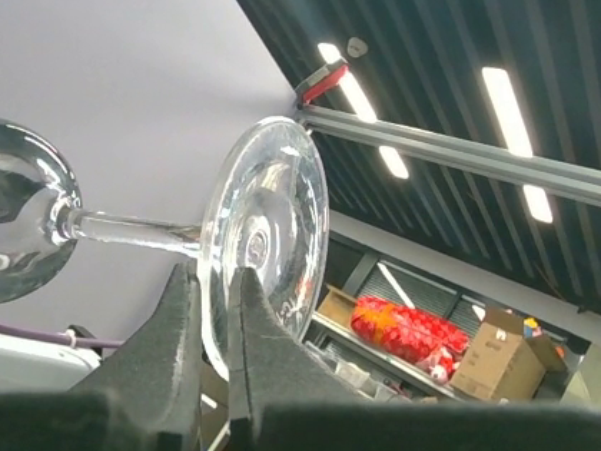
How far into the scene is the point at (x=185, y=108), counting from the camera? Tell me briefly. Close to 0.906 metres.
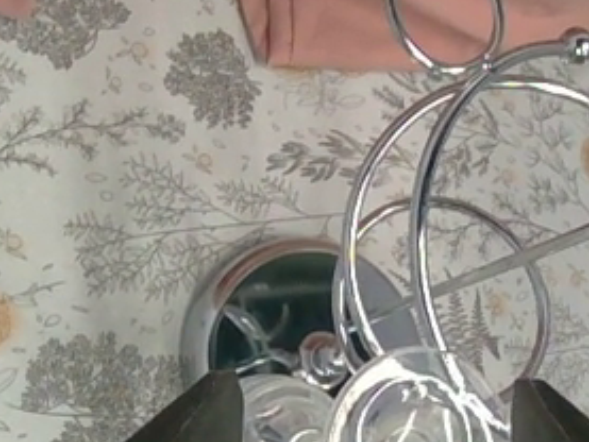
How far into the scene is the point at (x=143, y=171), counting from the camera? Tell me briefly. Close to 0.520 metres.
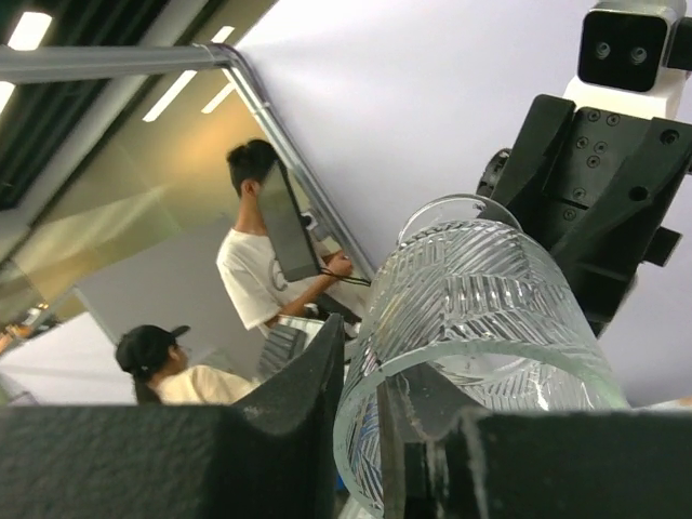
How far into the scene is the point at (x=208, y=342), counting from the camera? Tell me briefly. Close to 2.355 metres.
